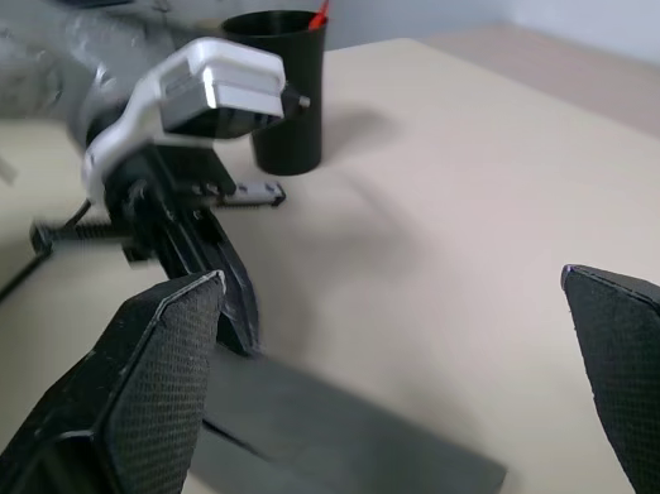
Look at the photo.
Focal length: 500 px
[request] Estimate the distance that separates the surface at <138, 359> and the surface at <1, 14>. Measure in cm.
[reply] 24.3 centimetres.
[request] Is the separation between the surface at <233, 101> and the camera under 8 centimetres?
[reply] No.
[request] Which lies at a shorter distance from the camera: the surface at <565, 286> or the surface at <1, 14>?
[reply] The surface at <565, 286>.
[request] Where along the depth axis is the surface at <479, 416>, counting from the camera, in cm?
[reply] 22.5 centimetres.
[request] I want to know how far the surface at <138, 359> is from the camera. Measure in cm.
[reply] 6.5 centimetres.
